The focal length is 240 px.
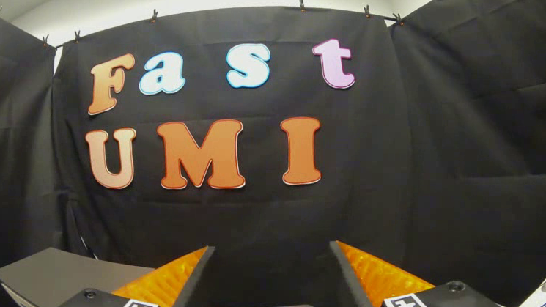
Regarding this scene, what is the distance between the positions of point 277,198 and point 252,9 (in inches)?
44.90

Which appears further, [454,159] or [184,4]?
[184,4]

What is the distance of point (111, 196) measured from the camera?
0.955 meters

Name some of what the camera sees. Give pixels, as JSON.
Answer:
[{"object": "pale ledge", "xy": [544, 297]}, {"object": "grey flat box", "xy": [53, 279]}]

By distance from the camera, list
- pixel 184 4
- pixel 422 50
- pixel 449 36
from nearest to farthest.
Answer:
pixel 449 36 → pixel 422 50 → pixel 184 4

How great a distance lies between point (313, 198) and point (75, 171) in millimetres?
1246

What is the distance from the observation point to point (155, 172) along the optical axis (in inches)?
38.35

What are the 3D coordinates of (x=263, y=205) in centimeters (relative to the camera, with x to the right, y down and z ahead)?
(-4.2, 26.3, 101.8)

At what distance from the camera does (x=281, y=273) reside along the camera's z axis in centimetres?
102.5

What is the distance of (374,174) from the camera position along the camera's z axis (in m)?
1.050

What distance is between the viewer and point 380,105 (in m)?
1.079

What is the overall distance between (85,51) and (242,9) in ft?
3.275

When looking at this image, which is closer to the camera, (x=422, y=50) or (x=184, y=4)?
(x=422, y=50)

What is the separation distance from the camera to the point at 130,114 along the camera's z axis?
0.964 metres

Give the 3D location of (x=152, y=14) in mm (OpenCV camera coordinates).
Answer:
(-755, -985, 1065)

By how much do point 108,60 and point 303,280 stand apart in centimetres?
169.5

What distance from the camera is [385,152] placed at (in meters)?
1.060

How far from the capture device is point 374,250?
1.035 metres
